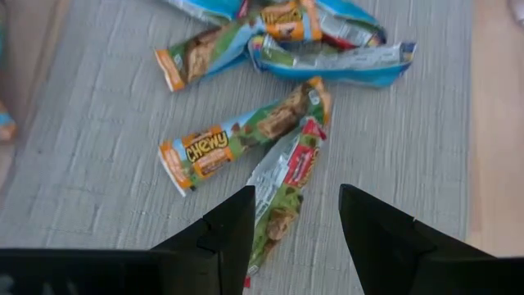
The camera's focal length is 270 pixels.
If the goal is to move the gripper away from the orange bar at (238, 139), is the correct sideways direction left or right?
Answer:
right
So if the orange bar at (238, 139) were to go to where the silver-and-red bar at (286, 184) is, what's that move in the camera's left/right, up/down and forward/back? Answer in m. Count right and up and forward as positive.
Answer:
+0.035, -0.033, +0.002
